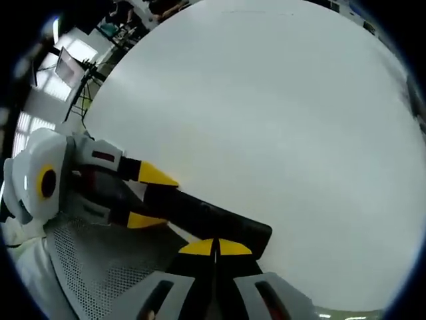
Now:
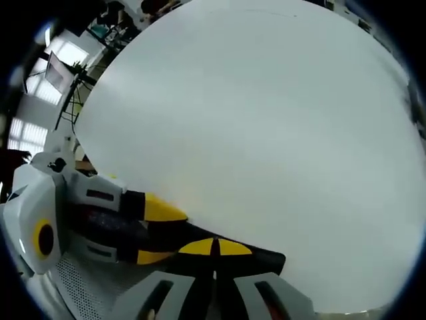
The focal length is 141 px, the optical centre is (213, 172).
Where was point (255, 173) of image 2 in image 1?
[244, 148]
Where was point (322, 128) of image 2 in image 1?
[311, 109]
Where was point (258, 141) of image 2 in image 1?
[248, 120]
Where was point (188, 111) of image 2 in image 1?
[188, 98]
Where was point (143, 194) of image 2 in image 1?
[139, 161]
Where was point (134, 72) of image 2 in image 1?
[143, 67]
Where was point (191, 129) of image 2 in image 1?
[189, 112]
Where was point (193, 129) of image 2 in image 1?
[191, 112]
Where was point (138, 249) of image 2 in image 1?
[130, 210]
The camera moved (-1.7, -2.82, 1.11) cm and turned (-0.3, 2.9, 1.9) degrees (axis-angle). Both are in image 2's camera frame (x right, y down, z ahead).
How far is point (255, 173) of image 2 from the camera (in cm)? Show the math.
Same point in image 1: (244, 148)
Lens distortion: small
With the camera's turn undone = (244, 148) rotated by (0.3, -2.9, -1.9) degrees = (236, 147)
Disparity in y = 147 - 173 = -26 px
Pixels from centre = 147 - 172 = -25 px
Depth = (focal length × move down - pixels from centre × move ahead) / disparity = (141 × (-2.82) - (-25) × 1.11) / (-26) = (-397.62 - (-27.75)) / (-26) = -369.87 / (-26) = 14.2 cm
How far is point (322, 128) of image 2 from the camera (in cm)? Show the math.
Same point in image 1: (311, 109)
Lens distortion: too large to triangulate
Estimated depth ≈ 11.8 cm
